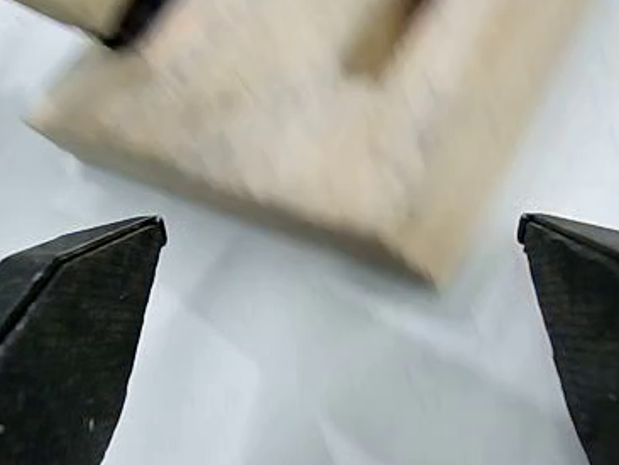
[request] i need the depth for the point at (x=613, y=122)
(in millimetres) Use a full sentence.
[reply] In this image, the depth of the point at (x=613, y=122) is roughly 102 millimetres.
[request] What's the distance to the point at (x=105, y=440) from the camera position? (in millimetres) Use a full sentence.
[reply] The z-distance from the camera to the point at (x=105, y=440) is 82 millimetres.
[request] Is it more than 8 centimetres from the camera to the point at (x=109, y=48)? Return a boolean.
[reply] True
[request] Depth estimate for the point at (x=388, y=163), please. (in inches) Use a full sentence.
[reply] The z-distance from the camera to the point at (x=388, y=163) is 4.0 inches.
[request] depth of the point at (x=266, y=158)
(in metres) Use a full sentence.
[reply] The point at (x=266, y=158) has a depth from the camera of 0.121 metres.
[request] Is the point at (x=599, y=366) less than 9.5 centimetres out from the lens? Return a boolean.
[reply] True
